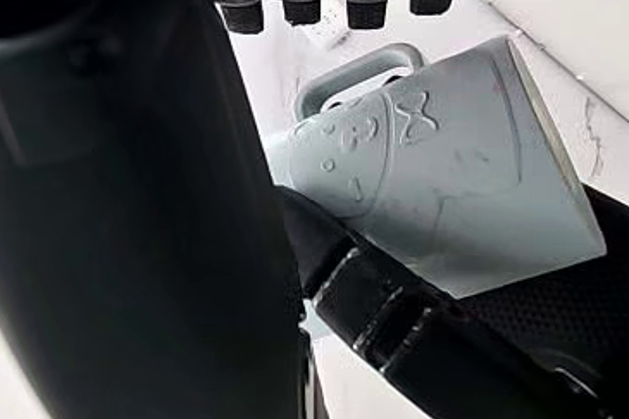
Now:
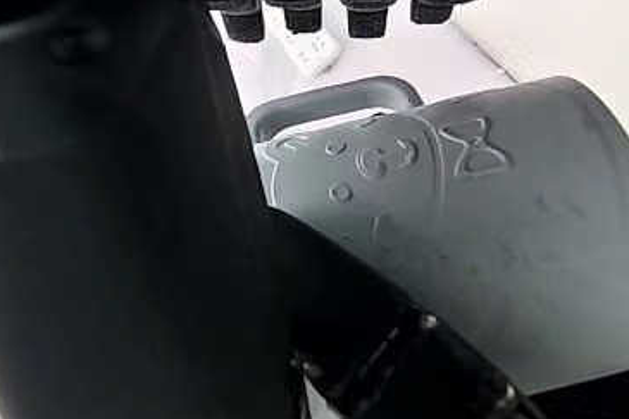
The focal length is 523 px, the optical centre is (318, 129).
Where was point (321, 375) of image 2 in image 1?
moved
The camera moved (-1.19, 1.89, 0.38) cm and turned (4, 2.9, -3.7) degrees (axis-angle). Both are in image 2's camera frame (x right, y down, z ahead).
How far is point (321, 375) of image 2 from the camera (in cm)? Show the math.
In image 1: it moved, so can't triangulate
Estimated depth ≈ 7.4 cm
